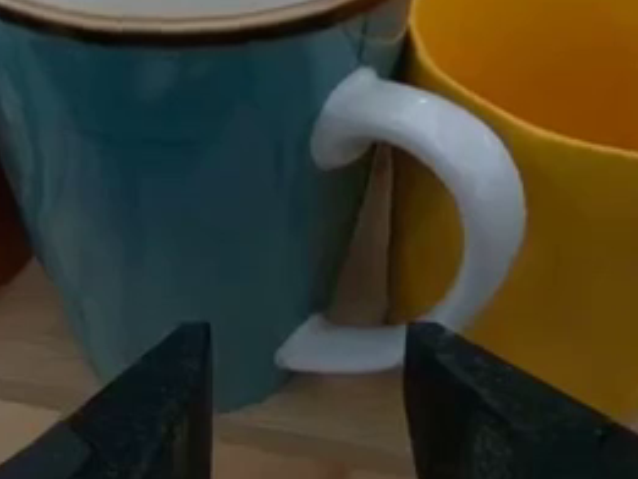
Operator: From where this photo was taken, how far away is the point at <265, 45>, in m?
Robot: 0.126 metres
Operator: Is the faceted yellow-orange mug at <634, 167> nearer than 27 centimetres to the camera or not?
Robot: Yes
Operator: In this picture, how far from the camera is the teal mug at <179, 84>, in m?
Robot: 0.128 metres
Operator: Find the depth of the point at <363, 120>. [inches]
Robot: 5.5 inches
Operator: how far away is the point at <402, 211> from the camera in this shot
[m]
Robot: 0.183 metres
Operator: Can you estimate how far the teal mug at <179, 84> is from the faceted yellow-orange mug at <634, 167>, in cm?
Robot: 7.6 centimetres
